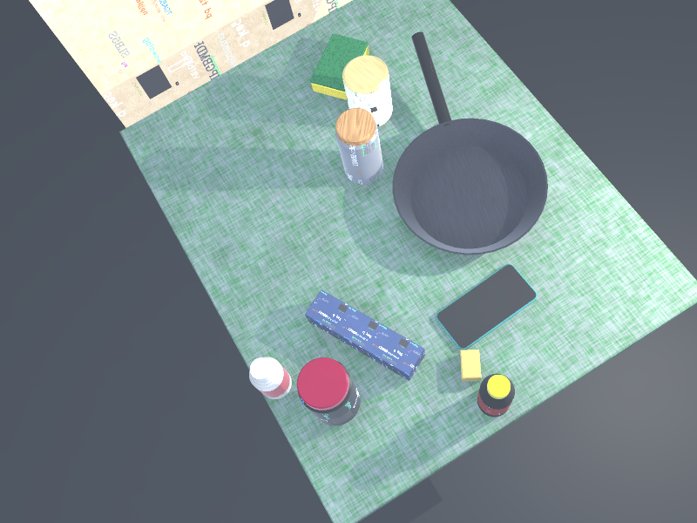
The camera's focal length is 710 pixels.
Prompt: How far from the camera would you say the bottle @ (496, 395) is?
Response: The bottle @ (496, 395) is at a depth of 92.1 cm.

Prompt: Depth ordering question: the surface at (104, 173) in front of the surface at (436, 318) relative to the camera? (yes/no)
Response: no

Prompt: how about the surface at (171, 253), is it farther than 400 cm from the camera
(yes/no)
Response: no

